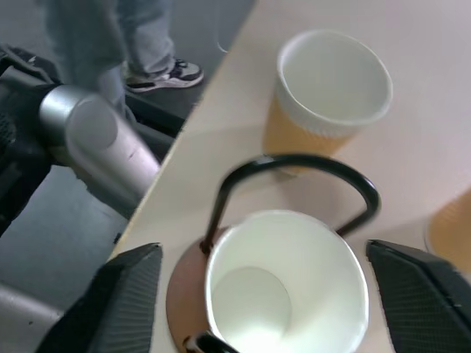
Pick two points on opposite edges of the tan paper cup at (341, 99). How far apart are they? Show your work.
Physical size ≈ 7.0 cm
Edge pixels: (275, 88), (388, 108)
Size in the image = √((388 - 275)² + (108 - 88)²) = 115 px
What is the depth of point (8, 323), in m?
0.35
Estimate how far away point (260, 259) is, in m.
0.23
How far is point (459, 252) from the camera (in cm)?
25.2
